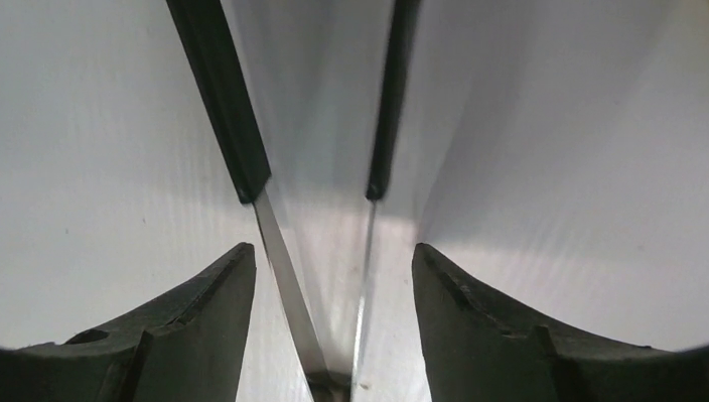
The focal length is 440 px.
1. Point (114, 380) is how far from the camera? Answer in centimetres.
5.3 centimetres
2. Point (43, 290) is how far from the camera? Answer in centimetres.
19.4 centimetres
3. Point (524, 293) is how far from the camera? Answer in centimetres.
16.2 centimetres
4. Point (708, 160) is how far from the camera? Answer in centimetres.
13.1 centimetres
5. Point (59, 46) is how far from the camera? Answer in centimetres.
13.8 centimetres
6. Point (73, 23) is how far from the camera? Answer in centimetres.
13.4 centimetres
